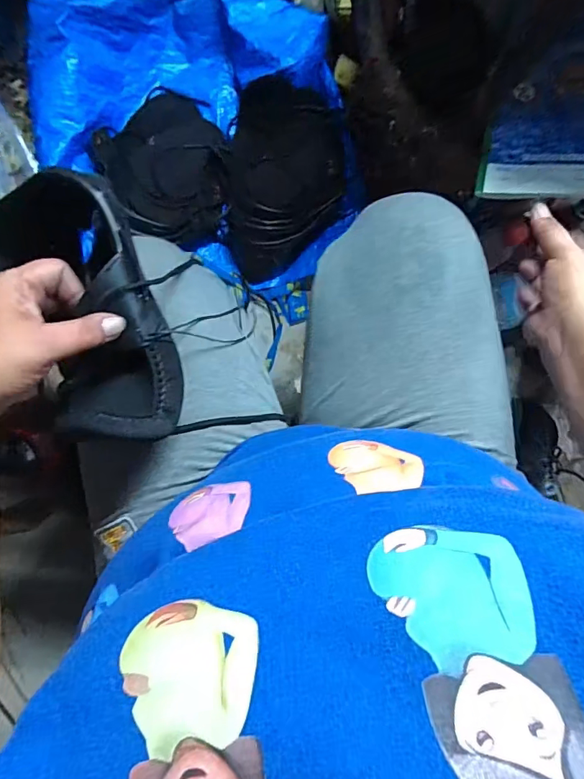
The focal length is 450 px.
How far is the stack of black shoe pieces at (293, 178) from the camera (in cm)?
74.9
